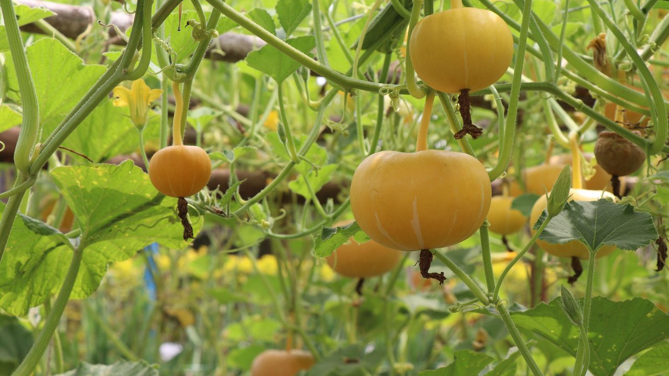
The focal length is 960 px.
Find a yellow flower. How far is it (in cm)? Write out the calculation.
Location: (136, 100)
Opposite edges: (119, 85), (146, 124)
Apparent size = √((146 - 119)² + (124 - 85)²) = 47 px
Physical size ≈ 5.8 cm
Distance from the camera = focal length · physical size / apparent size = 960 · 5.8 / 47 = 118.5 cm
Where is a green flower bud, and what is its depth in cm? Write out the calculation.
Location: (560, 192)
Opposite edges: (551, 216), (568, 165)
Apparent size = √((568 - 551)² + (216 - 165)²) = 54 px
Physical size ≈ 5.5 cm
Distance from the camera = focal length · physical size / apparent size = 960 · 5.5 / 54 = 97.8 cm
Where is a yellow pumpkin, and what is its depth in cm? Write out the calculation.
Location: (420, 198)
Opposite edges: (350, 199), (489, 197)
Apparent size = √((489 - 350)² + (199 - 197)²) = 139 px
Physical size ≈ 13.3 cm
Distance from the camera = focal length · physical size / apparent size = 960 · 13.3 / 139 = 91.9 cm
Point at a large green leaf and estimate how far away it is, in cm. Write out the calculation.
Location: (119, 206)
Opposite edges: (50, 174), (195, 233)
Apparent size = √((195 - 50)² + (233 - 174)²) = 157 px
Physical size ≈ 19.8 cm
Distance from the camera = focal length · physical size / apparent size = 960 · 19.8 / 157 = 121.1 cm
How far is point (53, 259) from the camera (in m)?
1.267
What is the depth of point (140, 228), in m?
1.262
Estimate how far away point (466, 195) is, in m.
0.911
